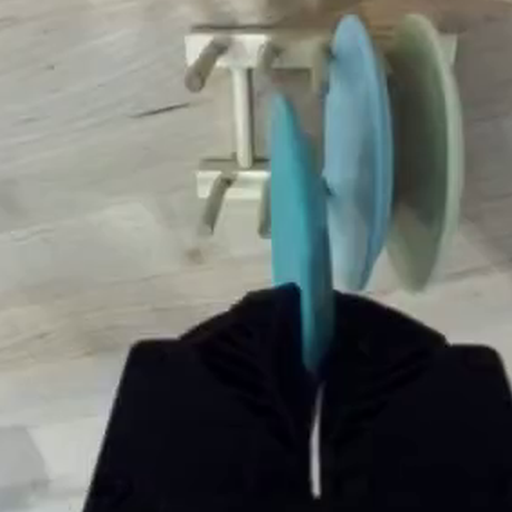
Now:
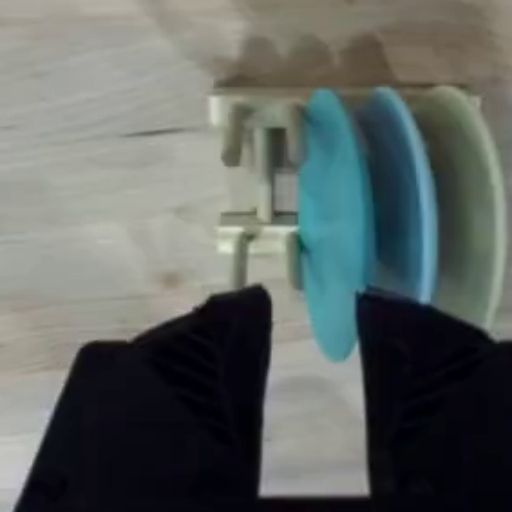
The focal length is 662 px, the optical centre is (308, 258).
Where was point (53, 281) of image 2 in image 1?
[87, 266]
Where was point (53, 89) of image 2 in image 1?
[66, 78]
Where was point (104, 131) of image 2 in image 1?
[116, 113]
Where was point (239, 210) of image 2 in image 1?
moved
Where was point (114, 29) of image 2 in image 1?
[115, 13]
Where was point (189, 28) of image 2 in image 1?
[183, 2]
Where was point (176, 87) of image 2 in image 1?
[178, 63]
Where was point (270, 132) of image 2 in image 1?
moved
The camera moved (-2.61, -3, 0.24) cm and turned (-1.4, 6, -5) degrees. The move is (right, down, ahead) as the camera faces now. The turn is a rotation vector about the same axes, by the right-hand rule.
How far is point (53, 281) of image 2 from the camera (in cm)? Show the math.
In image 1: (87, 266)
Lens distortion: small
Corrected for the turn = (87, 266) rotated by (1.4, -6, 5) degrees = (8, 227)
Parallax in y = 227 - 281 = -54 px
Pixels from centre = 227 - 258 = -31 px
Depth = (focal length · move down - pixels from centre · move ahead) / parallax = (662 · (-3) - (-31) · 0.24) / (-54) = (-1986 - (-7.44)) / (-54) = -1978.56 / (-54) = 36.6 cm
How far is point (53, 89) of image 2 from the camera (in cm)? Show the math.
In image 1: (66, 78)
Lens distortion: small
Corrected for the turn = (66, 78) rotated by (1.4, -6, 5) degrees = (0, 27)
Parallax in y = 27 - 89 = -62 px
Pixels from centre = 27 - 258 = -231 px
Depth = (focal length · move down - pixels from centre · move ahead) / parallax = (662 · (-3) - (-231) · 0.24) / (-62) = (-1986 - (-55.44)) / (-62) = -1930.56 / (-62) = 31.1 cm
